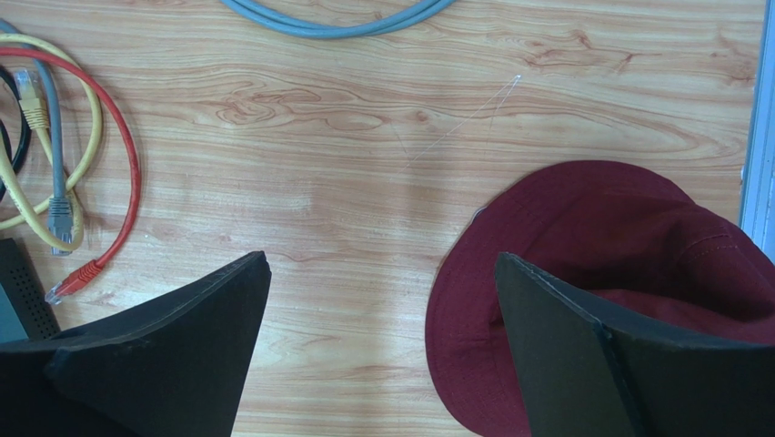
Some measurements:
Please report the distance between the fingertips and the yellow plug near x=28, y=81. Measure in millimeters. 329 millimeters
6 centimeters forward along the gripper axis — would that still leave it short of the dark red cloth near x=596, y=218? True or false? True
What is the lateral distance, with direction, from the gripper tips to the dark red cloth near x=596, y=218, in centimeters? 16.1 centimeters to the right
